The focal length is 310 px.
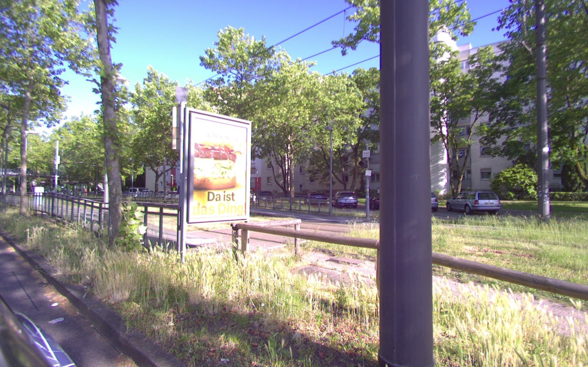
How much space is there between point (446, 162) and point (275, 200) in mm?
26878

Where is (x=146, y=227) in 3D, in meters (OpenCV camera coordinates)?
(-2.62, 0.76, 5.52)

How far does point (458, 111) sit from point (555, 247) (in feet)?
85.0

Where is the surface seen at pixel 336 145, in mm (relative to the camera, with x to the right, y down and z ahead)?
(4287, -3760, 31712)

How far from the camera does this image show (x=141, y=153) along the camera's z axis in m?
45.9

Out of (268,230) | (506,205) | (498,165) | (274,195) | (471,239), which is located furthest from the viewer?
(498,165)

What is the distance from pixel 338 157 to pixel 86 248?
34.7 meters

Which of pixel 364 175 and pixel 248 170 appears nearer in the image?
pixel 248 170

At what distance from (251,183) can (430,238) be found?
5409 millimetres

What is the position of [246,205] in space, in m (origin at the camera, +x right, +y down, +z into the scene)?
(-0.94, 0.42, 6.18)

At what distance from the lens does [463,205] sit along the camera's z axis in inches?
810

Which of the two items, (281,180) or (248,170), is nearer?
(248,170)

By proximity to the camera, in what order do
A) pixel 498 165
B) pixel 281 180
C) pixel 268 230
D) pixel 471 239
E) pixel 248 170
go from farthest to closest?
pixel 281 180 → pixel 498 165 → pixel 268 230 → pixel 471 239 → pixel 248 170

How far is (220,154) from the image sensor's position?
18.9ft

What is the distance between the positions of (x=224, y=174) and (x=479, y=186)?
40.5 m

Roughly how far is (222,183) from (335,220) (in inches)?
367

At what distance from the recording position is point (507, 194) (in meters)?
36.7

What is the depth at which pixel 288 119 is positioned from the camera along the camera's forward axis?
26727 mm

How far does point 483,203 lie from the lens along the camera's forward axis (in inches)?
750

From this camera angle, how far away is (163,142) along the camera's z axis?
117ft

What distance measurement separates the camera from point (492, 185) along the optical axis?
34.0 meters

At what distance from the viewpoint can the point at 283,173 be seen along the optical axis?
44519mm

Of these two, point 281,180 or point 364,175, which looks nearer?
point 364,175
